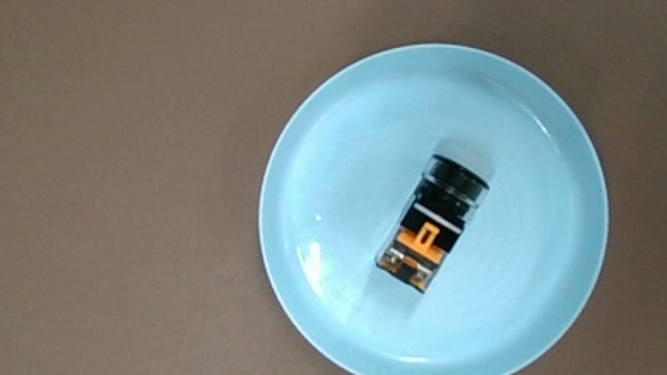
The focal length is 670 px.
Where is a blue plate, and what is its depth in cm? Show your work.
Pixel: (515, 281)
Endpoints: (260, 218), (606, 218)
Size in the image = 606 - 260 = 346 px
Real size ≈ 18.5 cm
Distance from the camera = focal length * real size / size in the image = 670 * 18.5 / 346 = 35.8 cm
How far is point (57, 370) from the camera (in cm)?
38.0
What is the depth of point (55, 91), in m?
0.367
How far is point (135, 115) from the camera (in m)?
0.368
